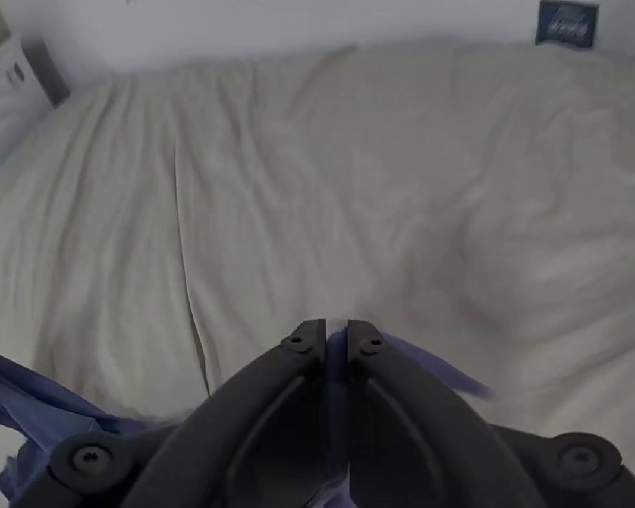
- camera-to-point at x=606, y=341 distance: 263 mm
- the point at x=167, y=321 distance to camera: 397 mm
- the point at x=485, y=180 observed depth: 412 mm
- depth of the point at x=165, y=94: 770 mm
